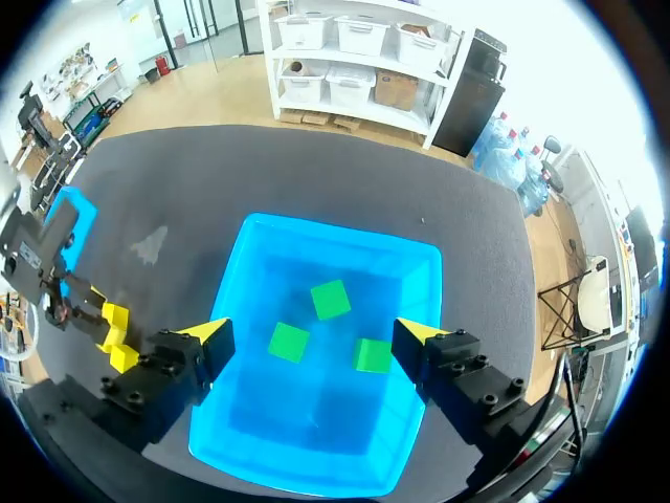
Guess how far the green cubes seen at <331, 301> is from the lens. 18.6 cm
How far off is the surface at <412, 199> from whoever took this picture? 27.4 cm
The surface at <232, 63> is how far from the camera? 198.4 cm
